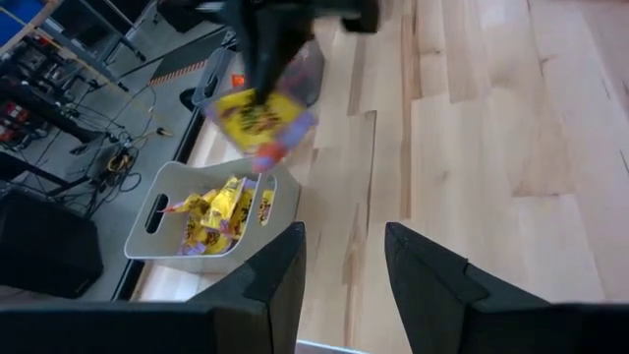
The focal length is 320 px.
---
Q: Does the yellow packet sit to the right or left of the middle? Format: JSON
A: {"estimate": "left"}
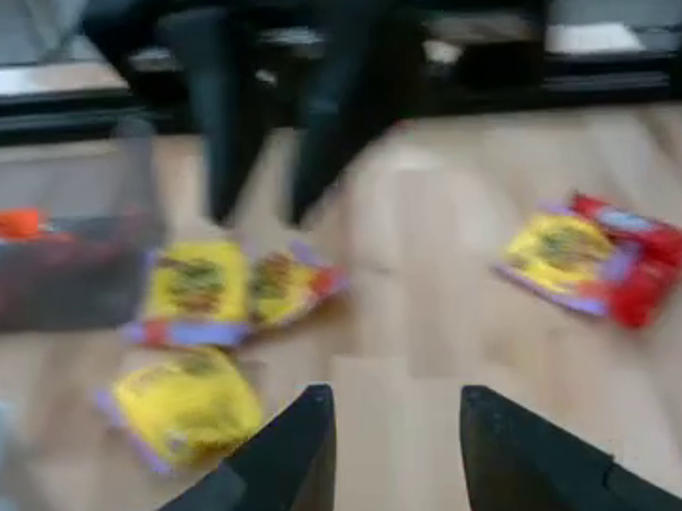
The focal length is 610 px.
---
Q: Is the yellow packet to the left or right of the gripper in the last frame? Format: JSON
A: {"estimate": "left"}
